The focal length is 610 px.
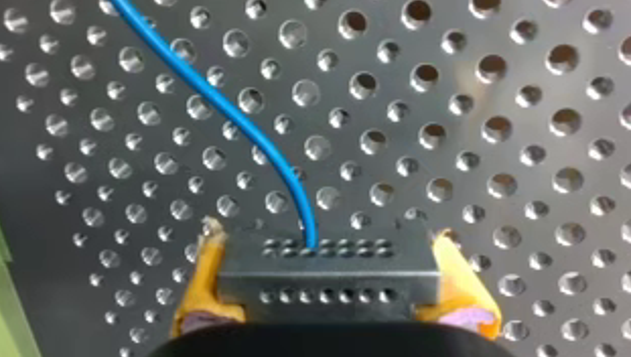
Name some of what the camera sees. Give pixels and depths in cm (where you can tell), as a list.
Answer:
- grey connector (362, 282): 10.6 cm
- blue cable (195, 80)

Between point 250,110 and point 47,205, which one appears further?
point 47,205

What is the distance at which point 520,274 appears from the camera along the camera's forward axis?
0.22 metres

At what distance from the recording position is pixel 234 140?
219 mm

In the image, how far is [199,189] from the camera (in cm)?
23.4

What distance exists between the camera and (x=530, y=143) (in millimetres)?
196

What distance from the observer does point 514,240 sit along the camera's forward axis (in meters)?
0.21

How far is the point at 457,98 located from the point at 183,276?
134 mm

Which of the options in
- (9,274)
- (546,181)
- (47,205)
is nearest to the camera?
(546,181)

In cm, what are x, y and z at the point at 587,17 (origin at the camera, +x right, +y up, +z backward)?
(7.8, 4.6, -17.6)

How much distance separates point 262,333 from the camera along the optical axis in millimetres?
82

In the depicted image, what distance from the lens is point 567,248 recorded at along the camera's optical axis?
0.21m

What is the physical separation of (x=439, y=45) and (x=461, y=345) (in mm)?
126

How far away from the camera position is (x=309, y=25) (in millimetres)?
195

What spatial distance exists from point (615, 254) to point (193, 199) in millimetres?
151

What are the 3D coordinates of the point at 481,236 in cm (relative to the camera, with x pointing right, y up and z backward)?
(5.8, -2.0, -21.4)

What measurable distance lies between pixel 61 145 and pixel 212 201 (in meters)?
0.06

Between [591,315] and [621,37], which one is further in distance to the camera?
[591,315]
